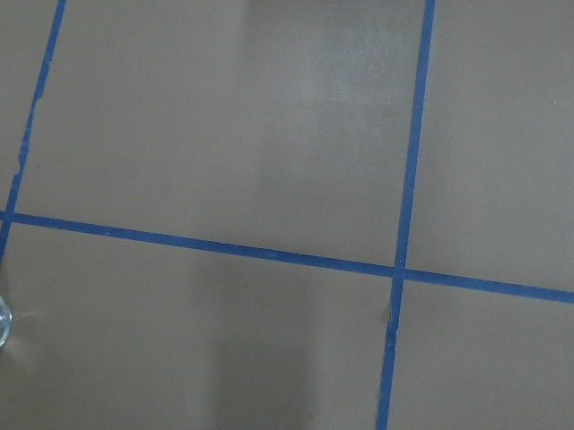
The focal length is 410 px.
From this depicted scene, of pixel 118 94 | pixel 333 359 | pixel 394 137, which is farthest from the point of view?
pixel 118 94

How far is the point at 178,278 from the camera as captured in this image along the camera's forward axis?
0.41m

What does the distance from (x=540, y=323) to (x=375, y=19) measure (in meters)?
0.33

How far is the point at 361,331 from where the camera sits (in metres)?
0.38

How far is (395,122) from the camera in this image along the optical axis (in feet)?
1.34

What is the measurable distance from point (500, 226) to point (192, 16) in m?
0.38

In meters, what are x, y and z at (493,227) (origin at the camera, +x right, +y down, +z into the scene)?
(0.191, 0.012, 0.384)

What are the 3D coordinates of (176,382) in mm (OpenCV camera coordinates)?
(-105, 160, 390)

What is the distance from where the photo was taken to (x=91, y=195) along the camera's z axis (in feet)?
1.40

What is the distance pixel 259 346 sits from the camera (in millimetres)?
388

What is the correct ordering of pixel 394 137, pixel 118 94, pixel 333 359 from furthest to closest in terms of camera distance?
pixel 118 94
pixel 394 137
pixel 333 359

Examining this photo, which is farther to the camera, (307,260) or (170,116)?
(170,116)

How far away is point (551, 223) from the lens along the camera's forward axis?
0.38 meters

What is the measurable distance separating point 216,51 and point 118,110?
4.74 inches

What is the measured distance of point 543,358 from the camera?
0.36 metres

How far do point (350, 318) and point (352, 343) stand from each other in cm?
2.2

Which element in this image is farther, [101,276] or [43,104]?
[43,104]

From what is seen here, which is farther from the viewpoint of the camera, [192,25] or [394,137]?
[192,25]

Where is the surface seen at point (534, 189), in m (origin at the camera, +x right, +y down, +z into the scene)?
(0.229, -0.023, 0.386)

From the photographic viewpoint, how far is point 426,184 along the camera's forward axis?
1.298ft

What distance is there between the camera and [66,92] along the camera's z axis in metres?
0.45

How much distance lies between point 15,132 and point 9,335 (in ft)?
0.70

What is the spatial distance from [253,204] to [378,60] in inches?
7.59
